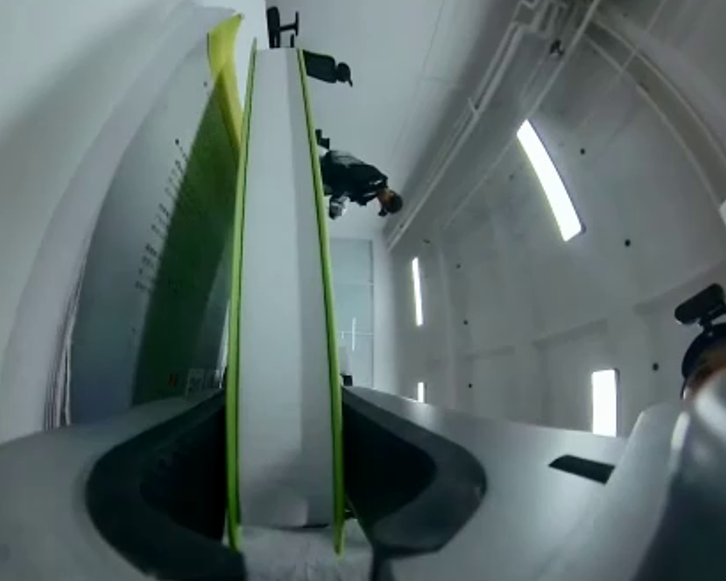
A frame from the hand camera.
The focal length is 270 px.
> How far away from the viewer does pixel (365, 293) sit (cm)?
579.2
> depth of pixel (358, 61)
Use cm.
260.6
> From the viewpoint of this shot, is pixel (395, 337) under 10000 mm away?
yep
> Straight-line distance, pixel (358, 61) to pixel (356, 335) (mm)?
4591
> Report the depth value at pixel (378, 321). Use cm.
566.4
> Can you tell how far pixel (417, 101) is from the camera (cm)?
325.5
